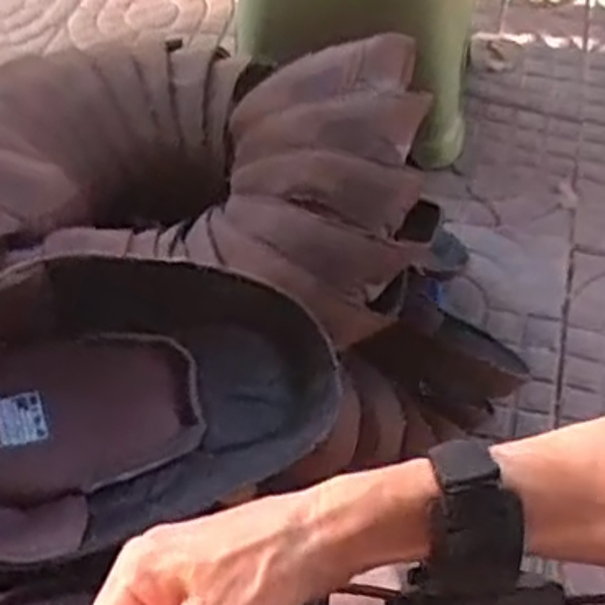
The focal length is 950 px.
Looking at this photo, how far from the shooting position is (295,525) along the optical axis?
356mm

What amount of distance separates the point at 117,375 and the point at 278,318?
9.5 centimetres

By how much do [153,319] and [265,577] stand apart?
0.210m

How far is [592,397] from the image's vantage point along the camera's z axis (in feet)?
3.306

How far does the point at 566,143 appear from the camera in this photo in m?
1.294

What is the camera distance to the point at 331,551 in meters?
0.353

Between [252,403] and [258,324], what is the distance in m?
0.045

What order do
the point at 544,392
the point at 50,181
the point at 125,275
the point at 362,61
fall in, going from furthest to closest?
1. the point at 544,392
2. the point at 362,61
3. the point at 50,181
4. the point at 125,275

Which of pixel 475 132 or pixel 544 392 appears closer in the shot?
pixel 544 392

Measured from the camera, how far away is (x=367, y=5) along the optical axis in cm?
114.4

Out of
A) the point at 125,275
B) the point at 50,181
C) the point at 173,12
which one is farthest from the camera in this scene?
the point at 173,12

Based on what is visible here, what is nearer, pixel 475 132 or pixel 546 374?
pixel 546 374

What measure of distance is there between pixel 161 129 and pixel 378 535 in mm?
525

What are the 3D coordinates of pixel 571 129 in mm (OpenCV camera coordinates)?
(366, -235, 1316)

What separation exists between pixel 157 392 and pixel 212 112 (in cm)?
37.6

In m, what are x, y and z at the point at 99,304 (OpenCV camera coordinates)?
(-0.110, 0.002, 0.516)

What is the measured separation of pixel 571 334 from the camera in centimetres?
105.5

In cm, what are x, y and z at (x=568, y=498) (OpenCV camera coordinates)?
(10.1, 7.5, 35.7)

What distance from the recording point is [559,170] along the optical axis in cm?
126.7

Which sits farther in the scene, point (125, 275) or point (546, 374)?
point (546, 374)

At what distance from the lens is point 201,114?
32.67 inches

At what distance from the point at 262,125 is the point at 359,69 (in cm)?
9.5

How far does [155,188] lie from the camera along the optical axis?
0.787 metres
